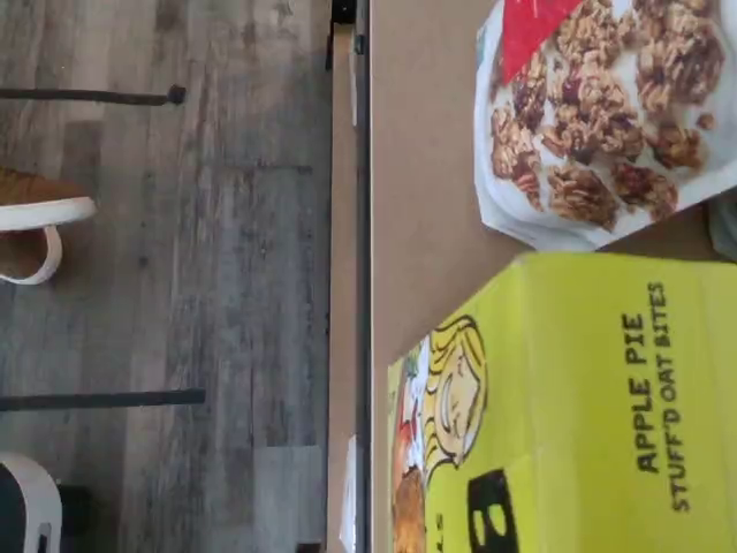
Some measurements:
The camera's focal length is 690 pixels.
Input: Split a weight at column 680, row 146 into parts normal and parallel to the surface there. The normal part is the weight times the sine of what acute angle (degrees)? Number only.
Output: 5
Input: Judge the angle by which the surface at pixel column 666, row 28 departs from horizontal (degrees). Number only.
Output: 78
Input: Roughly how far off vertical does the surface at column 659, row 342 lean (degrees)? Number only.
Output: 88
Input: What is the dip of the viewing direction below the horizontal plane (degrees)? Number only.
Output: 73
